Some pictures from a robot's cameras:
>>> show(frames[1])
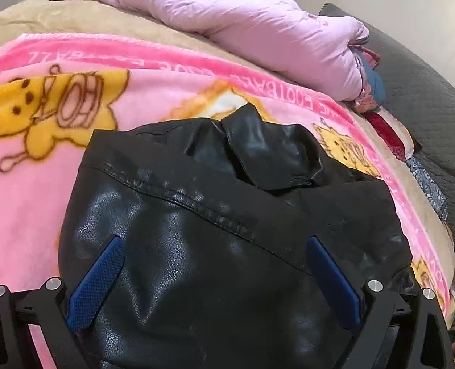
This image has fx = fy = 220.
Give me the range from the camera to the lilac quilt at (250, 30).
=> 598 mm
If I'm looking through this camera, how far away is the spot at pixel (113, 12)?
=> 619 mm
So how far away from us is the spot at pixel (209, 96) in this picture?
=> 353 mm
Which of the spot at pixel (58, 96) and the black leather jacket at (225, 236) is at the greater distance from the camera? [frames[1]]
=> the spot at pixel (58, 96)
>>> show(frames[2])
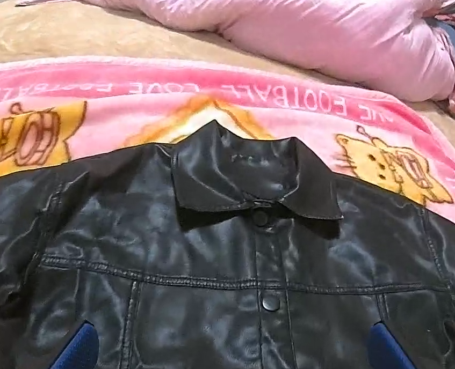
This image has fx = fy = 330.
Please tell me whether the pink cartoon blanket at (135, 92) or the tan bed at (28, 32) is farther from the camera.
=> the tan bed
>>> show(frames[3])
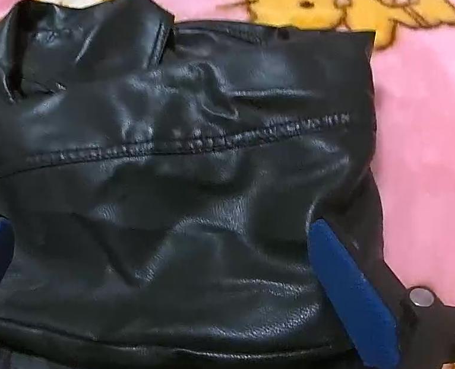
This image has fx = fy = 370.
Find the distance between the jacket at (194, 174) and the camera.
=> 181 mm
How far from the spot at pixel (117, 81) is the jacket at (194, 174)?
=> 81 mm
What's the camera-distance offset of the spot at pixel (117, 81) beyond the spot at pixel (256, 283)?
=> 55 mm
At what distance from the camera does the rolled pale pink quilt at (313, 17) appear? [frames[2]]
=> 697 mm
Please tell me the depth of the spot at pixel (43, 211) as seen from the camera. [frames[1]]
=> 137 mm
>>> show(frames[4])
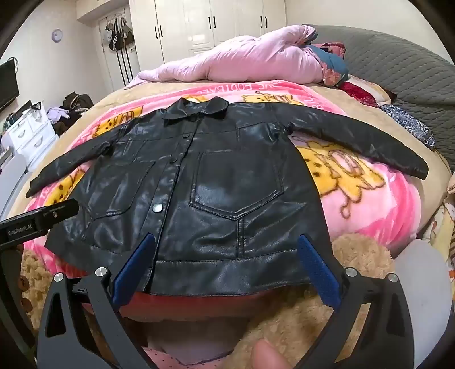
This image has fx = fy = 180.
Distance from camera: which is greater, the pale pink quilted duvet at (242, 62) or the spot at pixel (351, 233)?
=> the pale pink quilted duvet at (242, 62)
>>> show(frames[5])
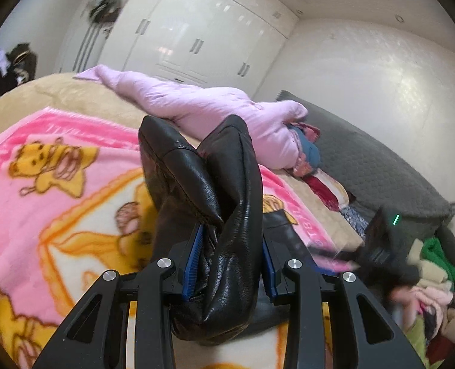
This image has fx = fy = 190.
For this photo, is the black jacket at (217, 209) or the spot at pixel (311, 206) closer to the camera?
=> the black jacket at (217, 209)
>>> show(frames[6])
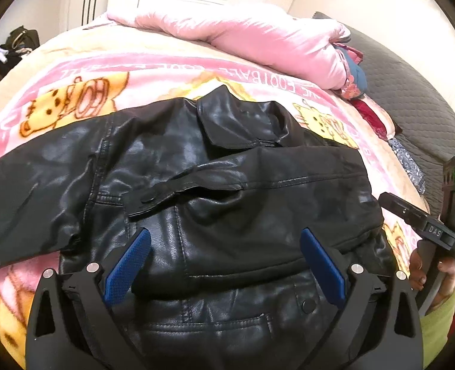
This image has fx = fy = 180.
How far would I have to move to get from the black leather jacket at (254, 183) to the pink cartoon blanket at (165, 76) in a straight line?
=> 296 mm
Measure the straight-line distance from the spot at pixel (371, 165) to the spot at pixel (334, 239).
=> 382 mm
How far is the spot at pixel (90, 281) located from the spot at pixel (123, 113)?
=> 196 mm
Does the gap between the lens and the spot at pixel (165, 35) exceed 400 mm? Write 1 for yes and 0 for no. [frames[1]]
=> 1
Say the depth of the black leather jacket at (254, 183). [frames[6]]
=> 182 mm
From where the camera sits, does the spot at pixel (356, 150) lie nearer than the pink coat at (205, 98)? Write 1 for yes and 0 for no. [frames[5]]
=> 0
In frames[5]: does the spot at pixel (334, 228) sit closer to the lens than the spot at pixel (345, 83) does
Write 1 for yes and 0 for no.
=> 1
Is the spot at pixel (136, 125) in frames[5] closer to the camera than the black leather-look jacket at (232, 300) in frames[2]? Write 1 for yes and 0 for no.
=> 0
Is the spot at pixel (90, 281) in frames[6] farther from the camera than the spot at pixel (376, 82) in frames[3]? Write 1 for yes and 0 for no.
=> 0
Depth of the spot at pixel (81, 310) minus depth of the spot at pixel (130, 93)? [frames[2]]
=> -268 mm
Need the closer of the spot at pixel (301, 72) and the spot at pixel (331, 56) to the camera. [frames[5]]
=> the spot at pixel (331, 56)
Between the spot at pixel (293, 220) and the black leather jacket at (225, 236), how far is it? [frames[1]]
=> 64 mm
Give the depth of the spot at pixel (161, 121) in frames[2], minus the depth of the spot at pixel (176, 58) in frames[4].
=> -1600 mm
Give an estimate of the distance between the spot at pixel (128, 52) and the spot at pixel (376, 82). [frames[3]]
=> 182 mm
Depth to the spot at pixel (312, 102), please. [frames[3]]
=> 184 mm
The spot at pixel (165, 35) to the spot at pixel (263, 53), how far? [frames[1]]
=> 330 mm
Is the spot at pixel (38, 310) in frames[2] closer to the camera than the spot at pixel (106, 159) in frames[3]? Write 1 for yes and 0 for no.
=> 0
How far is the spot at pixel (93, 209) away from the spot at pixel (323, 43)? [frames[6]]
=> 903 mm
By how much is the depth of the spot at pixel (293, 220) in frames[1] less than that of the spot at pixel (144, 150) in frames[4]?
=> 202 mm
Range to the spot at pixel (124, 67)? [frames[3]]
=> 238 mm
